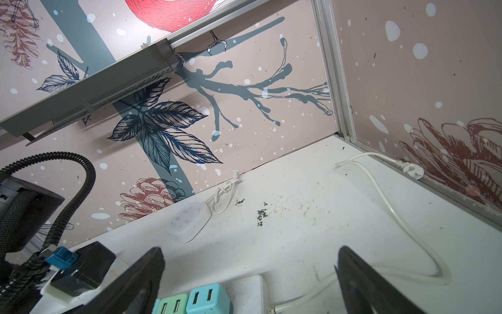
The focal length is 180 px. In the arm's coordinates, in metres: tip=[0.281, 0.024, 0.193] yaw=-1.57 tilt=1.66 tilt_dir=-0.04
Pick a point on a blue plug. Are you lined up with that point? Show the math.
Blue plug: at (208, 299)
Where the gripper would land if it went straight down: below the image
Gap right in the image ≈ -0.094 m
Gap up in the image ≈ 0.062 m
Image right, in the arm's axes = (cos(yaw), sin(yaw)) = (cos(-1.57), sin(-1.57)) = (0.001, -1.000)
Image up, in the arm's axes = (-sin(yaw), cos(yaw)) = (1.000, 0.001)
Move = gap right * image right + gap up * image up = -0.094 * (0.001, -1.000) + 0.062 * (1.000, 0.001) = (0.062, 0.094) m
Goal = tip + move = (0.281, 0.024) + (0.062, 0.094) = (0.343, 0.118) m
Distance to move = sqrt(0.062^2 + 0.094^2) = 0.113 m
Lined up (within 0.02 m)? 0.113 >= 0.02, so no
